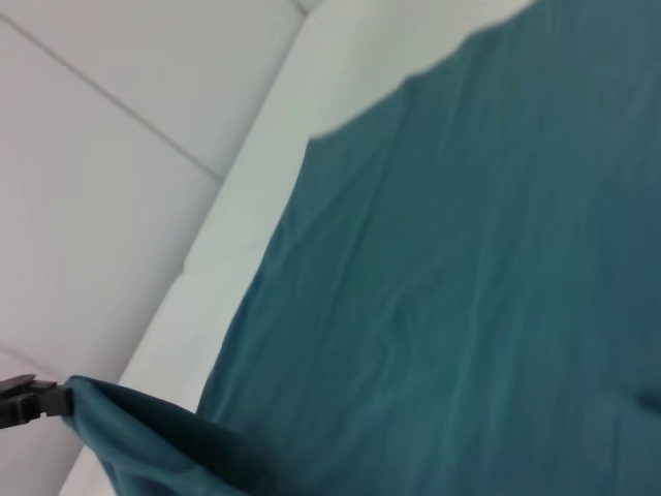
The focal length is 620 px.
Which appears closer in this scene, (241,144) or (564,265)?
(564,265)

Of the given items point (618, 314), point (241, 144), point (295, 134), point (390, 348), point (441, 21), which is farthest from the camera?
point (241, 144)

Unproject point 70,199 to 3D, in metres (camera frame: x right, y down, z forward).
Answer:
(-0.400, -0.078, 0.953)

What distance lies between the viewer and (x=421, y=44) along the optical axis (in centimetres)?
71.9

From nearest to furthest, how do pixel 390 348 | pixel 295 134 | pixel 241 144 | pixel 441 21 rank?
pixel 390 348 → pixel 441 21 → pixel 295 134 → pixel 241 144

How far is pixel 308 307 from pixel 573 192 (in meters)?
0.270

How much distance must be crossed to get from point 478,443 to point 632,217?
5.97 inches

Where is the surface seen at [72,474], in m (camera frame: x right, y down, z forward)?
(-0.369, 0.313, 0.885)

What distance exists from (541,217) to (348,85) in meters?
0.493

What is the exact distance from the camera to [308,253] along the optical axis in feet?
2.114

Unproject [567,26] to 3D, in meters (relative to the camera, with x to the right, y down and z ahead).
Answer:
(0.184, -0.179, 0.503)

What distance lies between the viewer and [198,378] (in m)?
0.696

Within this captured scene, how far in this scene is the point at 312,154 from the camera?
31.36 inches

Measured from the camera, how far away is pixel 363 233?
0.576 metres

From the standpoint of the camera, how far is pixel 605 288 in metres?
0.337

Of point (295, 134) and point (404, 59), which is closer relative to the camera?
point (404, 59)

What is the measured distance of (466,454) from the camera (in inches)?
13.86

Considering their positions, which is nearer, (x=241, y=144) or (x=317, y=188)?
(x=317, y=188)

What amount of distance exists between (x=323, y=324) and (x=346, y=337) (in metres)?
0.043

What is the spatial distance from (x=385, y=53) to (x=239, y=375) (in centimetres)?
44.3

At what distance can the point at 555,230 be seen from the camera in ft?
1.277

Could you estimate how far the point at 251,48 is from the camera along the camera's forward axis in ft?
3.762

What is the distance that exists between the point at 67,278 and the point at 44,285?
3.3cm
